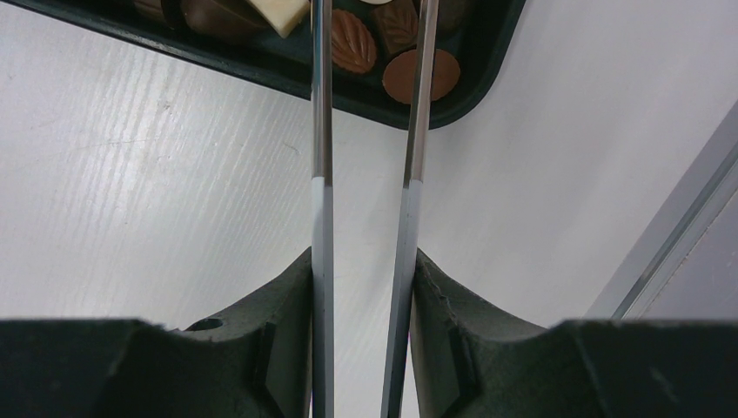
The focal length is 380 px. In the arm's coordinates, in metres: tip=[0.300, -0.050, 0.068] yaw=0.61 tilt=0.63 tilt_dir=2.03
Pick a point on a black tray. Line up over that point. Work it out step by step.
Black tray: at (272, 63)
Spot straight below the gripper: (352, 212)
Offset right in the picture ~ -0.036 m
Offset up in the picture ~ 0.075 m
Picture right, in the arm's axes = (cos(yaw), sin(yaw)) = (cos(0.61), sin(0.61)) = (0.820, 0.573)
Picture up, in the arm's axes = (-sin(yaw), cos(yaw)) = (-0.573, 0.820)
Move = offset right * picture right + offset up * picture up = -0.036 * (0.820, 0.573) + 0.075 * (-0.573, 0.820) = (-0.072, 0.041) m
New position = tip + move = (0.300, -0.050) + (-0.072, 0.041) = (0.228, -0.009) m
Distance to move = sqrt((-0.072)**2 + 0.041**2) = 0.083 m
Lined up to begin with (within 0.02 m)? 0.083 >= 0.02, so no
